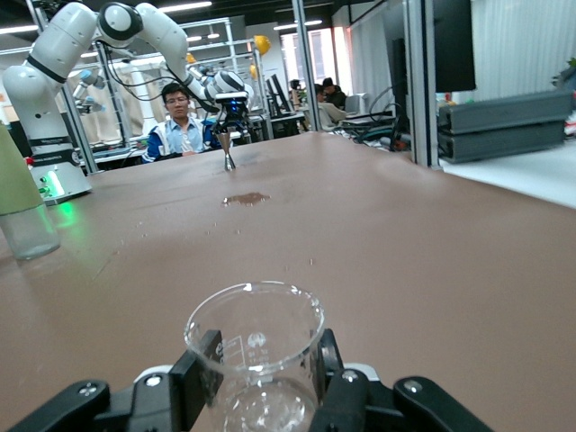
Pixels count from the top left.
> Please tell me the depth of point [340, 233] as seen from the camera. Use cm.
Approximately 48.3 centimeters
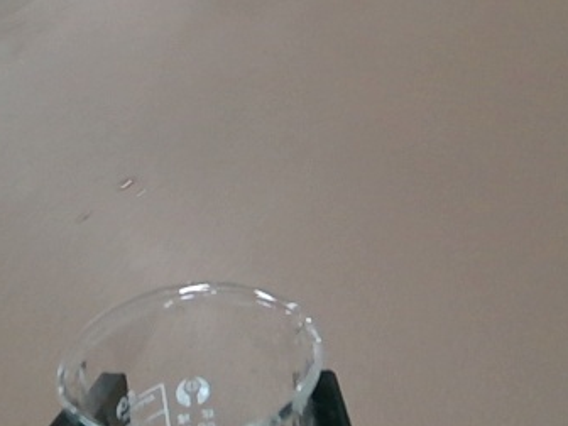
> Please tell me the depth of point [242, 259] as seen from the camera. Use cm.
Approximately 31.6 centimeters
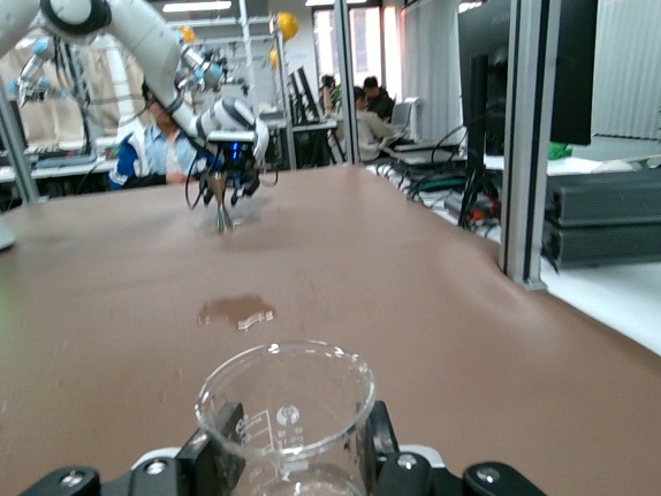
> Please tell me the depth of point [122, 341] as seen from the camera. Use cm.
Approximately 54.7 centimeters
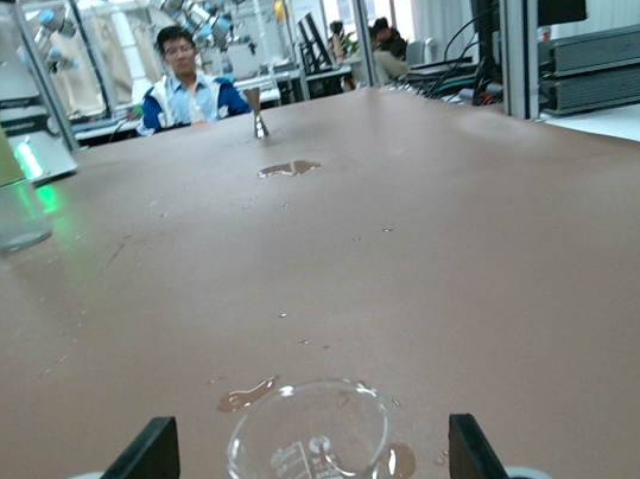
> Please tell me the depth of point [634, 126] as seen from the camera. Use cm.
Approximately 63.6 centimeters
